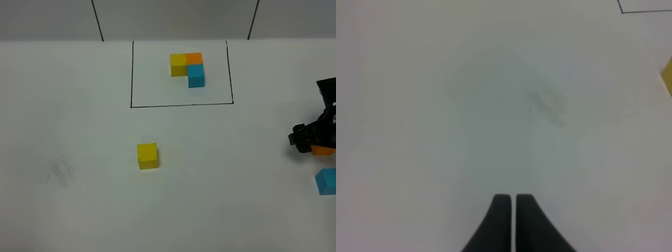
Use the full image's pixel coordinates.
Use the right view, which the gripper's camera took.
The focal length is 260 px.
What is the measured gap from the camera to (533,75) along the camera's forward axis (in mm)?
359

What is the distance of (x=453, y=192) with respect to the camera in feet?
0.940

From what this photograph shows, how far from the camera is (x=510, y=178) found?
0.959 feet

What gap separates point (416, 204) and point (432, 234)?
0.036 m

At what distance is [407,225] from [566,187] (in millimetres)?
173

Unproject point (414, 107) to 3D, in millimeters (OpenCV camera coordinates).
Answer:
(-115, -9, 336)

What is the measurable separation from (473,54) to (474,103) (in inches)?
3.25

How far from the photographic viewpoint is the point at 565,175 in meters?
0.294

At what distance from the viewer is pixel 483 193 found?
28.5 cm

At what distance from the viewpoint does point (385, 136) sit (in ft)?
1.043

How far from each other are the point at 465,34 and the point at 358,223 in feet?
0.930

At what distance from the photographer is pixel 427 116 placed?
33.0cm

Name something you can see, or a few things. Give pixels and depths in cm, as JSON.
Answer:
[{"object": "black drawn rectangle", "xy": [630, 9], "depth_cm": 42.3}]

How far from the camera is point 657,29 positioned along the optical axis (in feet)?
1.313

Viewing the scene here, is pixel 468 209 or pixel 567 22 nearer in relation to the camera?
pixel 468 209

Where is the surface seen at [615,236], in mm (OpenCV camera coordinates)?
(112, 123, 263)

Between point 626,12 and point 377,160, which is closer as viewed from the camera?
point 377,160
